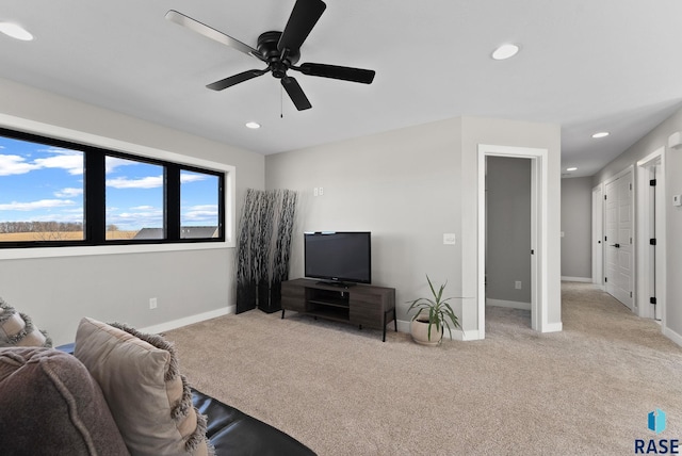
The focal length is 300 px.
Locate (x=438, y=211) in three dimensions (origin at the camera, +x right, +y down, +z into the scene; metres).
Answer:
(1.11, -0.19, 3.41)

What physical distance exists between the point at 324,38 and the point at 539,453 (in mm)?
2710

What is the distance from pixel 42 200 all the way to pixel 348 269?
310 cm

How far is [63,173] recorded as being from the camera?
291cm

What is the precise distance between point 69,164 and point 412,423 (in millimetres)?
3759

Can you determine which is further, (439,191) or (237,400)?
(439,191)

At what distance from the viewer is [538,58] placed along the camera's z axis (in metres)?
2.15

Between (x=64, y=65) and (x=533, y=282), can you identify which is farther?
(x=533, y=282)

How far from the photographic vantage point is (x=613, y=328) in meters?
3.55

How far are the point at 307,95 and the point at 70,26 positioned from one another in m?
1.62

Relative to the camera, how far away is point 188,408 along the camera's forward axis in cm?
79

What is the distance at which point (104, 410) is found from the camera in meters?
0.62

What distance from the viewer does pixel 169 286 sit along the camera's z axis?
11.8 feet

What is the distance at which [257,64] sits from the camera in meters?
2.28

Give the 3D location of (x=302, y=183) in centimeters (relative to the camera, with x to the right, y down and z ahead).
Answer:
(-58, -66, 448)

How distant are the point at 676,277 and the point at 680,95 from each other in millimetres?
1801

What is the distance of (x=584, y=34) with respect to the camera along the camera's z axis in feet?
6.19

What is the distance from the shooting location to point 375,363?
8.72 ft

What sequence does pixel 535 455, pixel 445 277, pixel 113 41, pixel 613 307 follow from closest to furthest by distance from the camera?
pixel 535 455
pixel 113 41
pixel 445 277
pixel 613 307

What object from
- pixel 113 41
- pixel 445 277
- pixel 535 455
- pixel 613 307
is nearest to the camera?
pixel 535 455

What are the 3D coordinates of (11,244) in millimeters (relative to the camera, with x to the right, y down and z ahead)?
(-2857, 143, 2604)

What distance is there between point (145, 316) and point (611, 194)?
24.3ft

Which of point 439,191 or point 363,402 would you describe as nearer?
point 363,402
